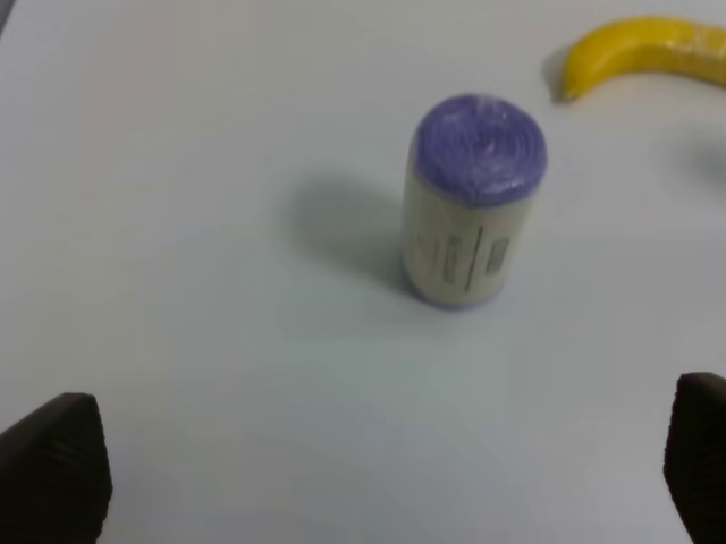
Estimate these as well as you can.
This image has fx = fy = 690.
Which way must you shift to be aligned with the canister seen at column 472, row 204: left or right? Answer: Right
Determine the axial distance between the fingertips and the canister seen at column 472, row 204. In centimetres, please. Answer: Roughly 18.4 centimetres
